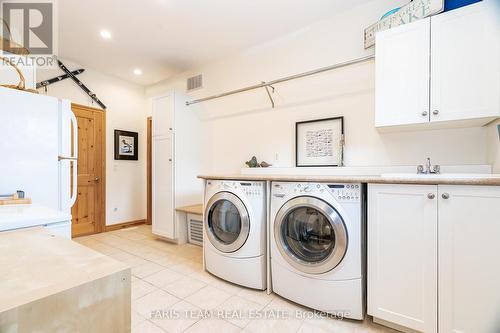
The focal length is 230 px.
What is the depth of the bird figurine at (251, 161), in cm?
282.6
